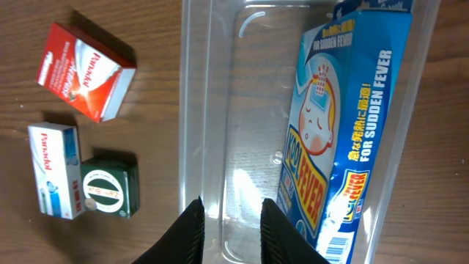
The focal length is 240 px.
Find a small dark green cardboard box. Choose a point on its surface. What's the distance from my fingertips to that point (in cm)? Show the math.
Where the fingertips would meet: at (231, 218), depth ≈ 9.5 cm
Small dark green cardboard box: at (110, 176), depth ≈ 27.3 cm
Ahead = object depth − fingertip depth = 27.3 − 9.5 = 17.8 cm
Right of the fingertips ≈ -14.1 cm
Down from the fingertips ≈ 1.8 cm
Total distance = √(ahead² + right² + down²) = √(17.8² + (-14.1)² + 1.8²) = 22.8 cm
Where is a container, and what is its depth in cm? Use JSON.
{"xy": [239, 39], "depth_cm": 23.1}
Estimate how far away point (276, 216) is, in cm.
7.7
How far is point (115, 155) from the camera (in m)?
0.296
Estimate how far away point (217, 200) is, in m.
0.280
